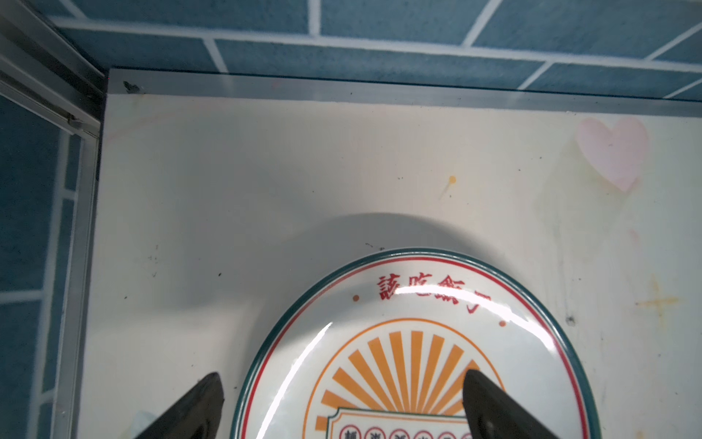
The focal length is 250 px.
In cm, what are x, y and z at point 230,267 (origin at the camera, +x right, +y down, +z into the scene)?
(-6.4, 1.8, 13.9)

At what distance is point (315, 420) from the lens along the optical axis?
12.9 cm

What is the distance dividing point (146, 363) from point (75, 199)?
12.0 cm

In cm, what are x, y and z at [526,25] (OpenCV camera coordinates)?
(10.4, -11.1, 14.0)

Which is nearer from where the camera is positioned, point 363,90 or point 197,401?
point 197,401

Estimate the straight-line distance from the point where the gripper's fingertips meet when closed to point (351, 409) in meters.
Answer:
0.052

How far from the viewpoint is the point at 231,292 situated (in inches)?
5.37

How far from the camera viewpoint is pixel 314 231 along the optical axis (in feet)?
0.474

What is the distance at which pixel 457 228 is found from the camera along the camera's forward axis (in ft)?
0.497

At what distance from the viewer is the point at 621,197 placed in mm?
164

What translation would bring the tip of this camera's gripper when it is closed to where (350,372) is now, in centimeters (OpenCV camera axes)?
(0.4, 2.0, 3.8)

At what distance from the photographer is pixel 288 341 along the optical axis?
5.22 inches

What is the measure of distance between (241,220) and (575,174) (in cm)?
21.7

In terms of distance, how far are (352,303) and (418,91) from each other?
0.456 ft

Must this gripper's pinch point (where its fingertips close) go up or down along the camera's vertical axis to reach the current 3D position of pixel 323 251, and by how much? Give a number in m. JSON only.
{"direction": "up", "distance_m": 0.041}

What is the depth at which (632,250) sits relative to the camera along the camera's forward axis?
0.523 ft

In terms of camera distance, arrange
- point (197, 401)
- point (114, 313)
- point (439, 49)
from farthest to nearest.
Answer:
point (439, 49), point (114, 313), point (197, 401)

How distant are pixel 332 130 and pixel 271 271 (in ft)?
0.299

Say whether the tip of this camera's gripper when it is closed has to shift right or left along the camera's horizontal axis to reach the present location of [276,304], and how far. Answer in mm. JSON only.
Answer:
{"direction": "left", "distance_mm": 37}

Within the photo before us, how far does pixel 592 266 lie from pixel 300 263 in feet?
0.601

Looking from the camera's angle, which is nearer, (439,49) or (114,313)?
(114,313)

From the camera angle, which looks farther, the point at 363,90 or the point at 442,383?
the point at 363,90

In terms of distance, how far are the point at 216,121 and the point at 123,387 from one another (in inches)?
5.79

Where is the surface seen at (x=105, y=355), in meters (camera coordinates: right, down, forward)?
(-0.125, 0.059, 0.129)

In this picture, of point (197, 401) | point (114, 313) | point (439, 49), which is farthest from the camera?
point (439, 49)

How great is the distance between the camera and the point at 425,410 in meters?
0.134

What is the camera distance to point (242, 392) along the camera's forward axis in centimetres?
12.4
